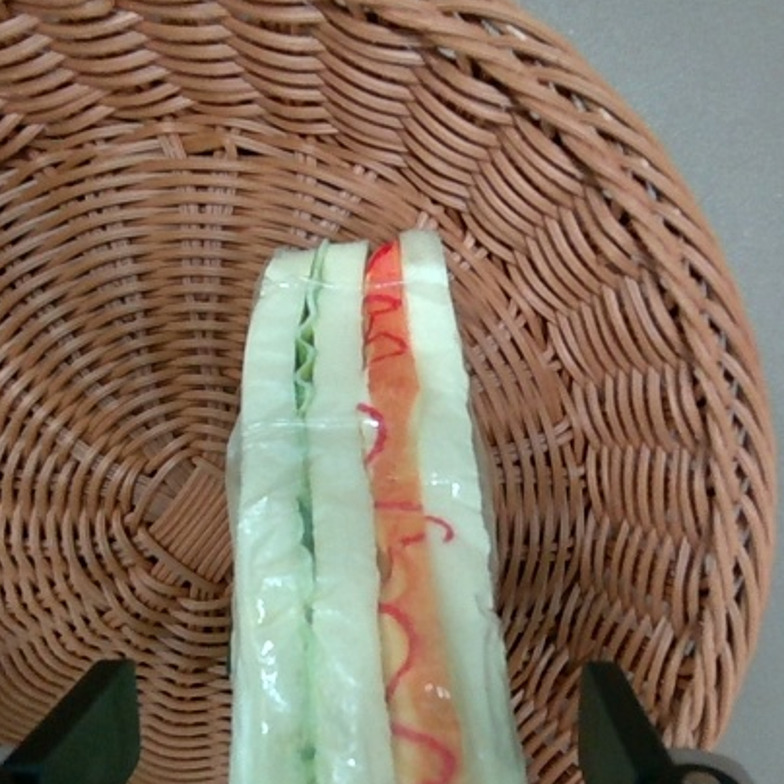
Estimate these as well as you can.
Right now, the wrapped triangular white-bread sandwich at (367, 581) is 4 centimeters from the gripper tips.
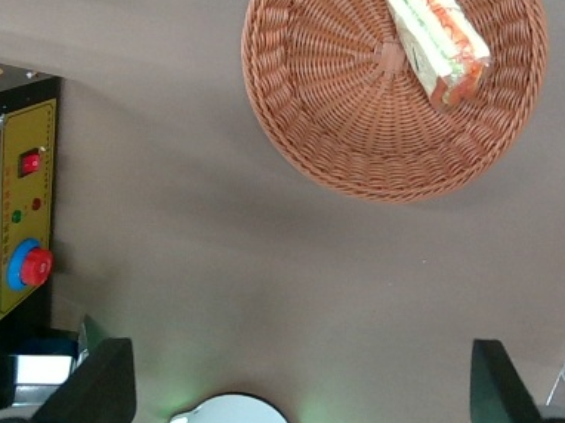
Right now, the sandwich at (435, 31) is 38 centimeters from the gripper tips.
